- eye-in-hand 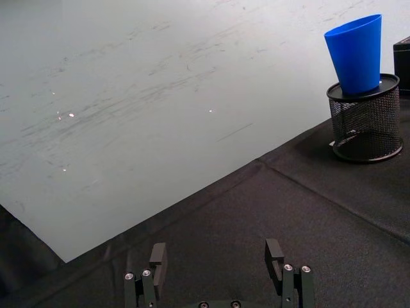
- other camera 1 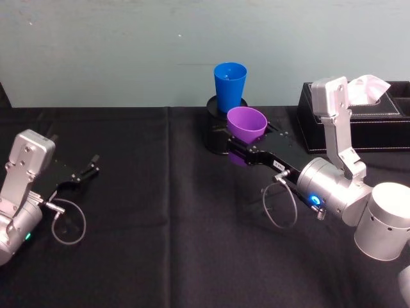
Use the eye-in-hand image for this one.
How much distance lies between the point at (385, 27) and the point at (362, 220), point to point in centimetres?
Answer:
80.1 cm.
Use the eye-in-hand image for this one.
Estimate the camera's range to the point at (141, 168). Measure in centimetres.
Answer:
68.6 cm.
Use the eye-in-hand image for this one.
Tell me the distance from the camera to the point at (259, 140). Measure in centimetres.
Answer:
76.9 cm.
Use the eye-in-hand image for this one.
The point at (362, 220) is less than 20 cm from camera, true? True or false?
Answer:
False.
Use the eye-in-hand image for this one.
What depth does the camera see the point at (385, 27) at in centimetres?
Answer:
79.2 cm.
